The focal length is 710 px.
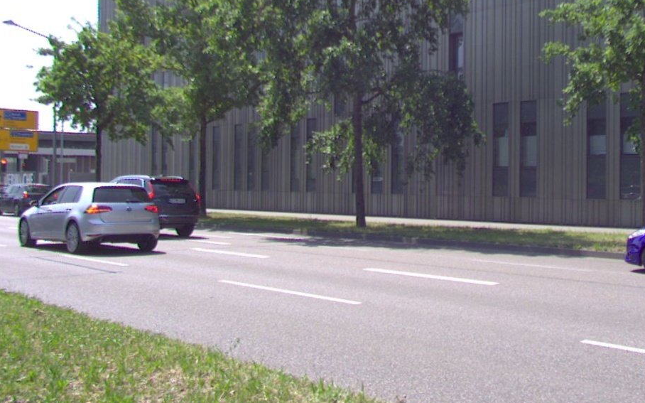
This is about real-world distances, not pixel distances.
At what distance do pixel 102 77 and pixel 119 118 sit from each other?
4.12 metres

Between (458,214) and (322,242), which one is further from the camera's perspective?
(458,214)

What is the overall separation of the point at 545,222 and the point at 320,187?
1312 centimetres

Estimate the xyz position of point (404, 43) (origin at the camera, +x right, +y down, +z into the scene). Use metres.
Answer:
(2.68, -4.96, 22.57)

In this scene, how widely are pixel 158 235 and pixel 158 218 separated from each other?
36 cm

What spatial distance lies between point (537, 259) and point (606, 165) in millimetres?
10329

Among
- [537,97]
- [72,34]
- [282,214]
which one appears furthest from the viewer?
[282,214]

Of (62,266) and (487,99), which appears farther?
(487,99)

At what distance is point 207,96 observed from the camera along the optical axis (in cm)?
2845

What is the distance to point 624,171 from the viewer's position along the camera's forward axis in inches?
923

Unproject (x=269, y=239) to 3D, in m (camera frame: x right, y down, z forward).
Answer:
(-1.58, 1.15, 22.60)

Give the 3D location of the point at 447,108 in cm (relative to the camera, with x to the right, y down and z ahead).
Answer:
(370, -267, 2063)

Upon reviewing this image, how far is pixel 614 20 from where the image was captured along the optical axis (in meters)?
15.7

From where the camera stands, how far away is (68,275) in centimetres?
1180

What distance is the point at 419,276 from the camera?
11744mm

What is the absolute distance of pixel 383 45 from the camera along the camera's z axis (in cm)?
2235

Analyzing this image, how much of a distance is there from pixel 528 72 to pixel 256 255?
15025 mm

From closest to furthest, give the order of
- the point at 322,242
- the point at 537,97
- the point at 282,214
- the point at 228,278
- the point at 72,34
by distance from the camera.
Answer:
the point at 228,278, the point at 322,242, the point at 537,97, the point at 72,34, the point at 282,214

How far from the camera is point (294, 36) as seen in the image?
81.3 feet

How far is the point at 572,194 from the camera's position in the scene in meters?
25.0

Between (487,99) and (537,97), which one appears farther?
(487,99)

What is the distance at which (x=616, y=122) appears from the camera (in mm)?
23680

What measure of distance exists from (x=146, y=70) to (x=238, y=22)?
35.7 ft
